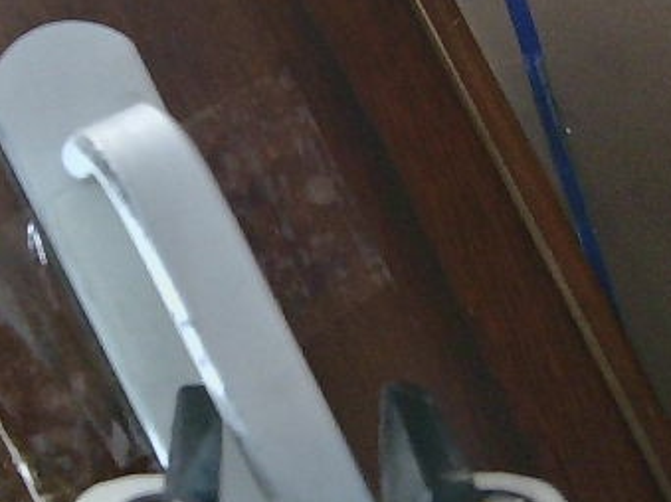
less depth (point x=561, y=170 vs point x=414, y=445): Point x=414, y=445.
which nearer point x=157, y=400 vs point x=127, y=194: Point x=127, y=194.
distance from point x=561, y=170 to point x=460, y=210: 3.6 centimeters.
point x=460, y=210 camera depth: 31.0 centimeters.
